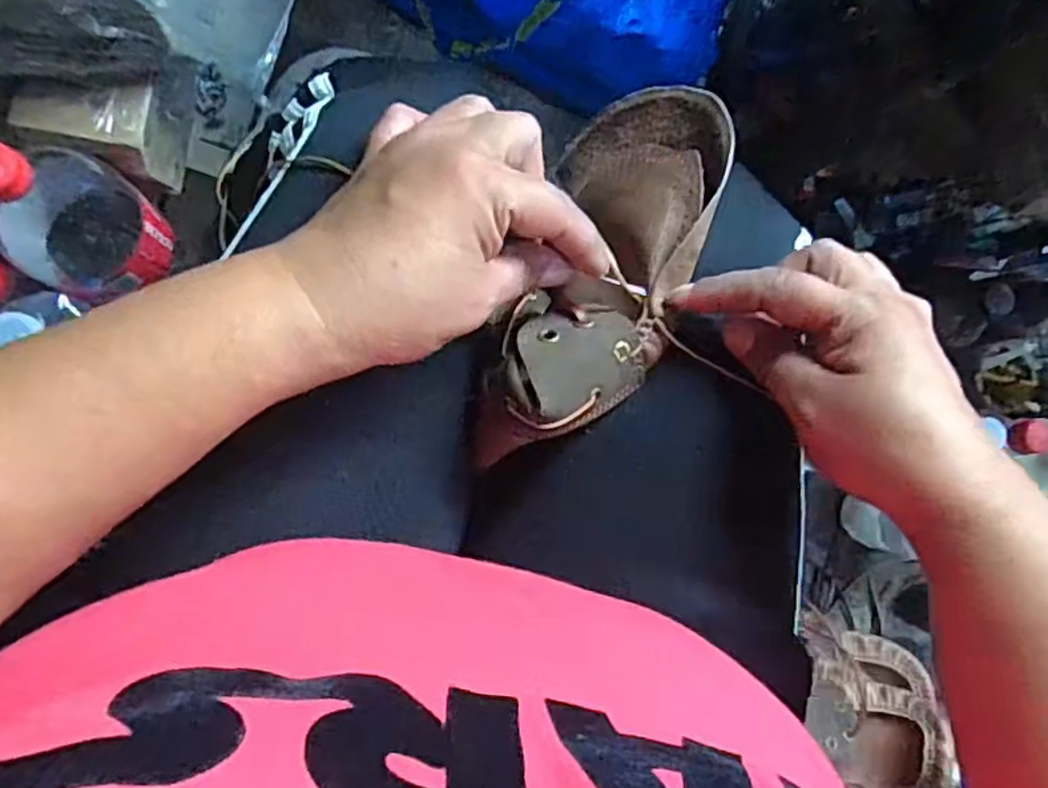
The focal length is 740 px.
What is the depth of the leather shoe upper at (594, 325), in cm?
33.2
